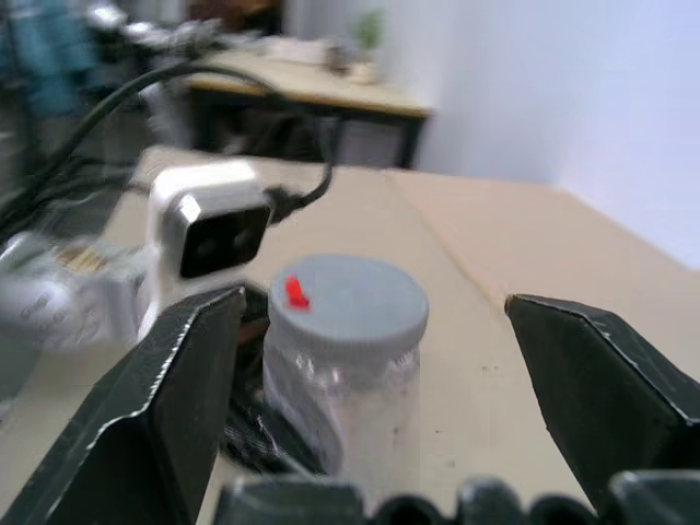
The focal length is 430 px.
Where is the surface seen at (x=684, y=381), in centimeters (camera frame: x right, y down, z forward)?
(5.0, 1.8, 6.2)

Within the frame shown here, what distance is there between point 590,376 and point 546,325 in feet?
0.050

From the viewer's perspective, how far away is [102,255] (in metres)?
0.244

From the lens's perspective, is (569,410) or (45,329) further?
(45,329)

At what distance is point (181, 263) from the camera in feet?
0.588

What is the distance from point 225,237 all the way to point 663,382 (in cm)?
16.1

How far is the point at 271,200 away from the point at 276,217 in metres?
0.013

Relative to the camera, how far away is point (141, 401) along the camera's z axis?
58 mm

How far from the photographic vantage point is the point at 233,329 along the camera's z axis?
3.77 inches

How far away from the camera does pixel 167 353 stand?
0.066 metres

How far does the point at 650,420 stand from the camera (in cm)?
6.1

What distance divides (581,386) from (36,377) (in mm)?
304

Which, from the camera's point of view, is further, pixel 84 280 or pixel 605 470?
pixel 84 280

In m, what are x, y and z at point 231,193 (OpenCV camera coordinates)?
(-0.048, -0.028, 0.181)

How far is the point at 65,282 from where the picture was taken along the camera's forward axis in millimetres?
227

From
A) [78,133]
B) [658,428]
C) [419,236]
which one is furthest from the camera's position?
[419,236]

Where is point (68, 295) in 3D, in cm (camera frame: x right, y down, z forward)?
(-14.8, 2.0, 22.8)

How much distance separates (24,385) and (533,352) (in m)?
0.292

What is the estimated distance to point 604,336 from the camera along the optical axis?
7.1 centimetres

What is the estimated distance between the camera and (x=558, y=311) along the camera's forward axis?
83 millimetres

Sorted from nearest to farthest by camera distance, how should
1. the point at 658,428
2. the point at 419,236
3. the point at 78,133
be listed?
1. the point at 658,428
2. the point at 78,133
3. the point at 419,236

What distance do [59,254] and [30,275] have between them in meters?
0.018

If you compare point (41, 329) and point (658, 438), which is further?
point (41, 329)
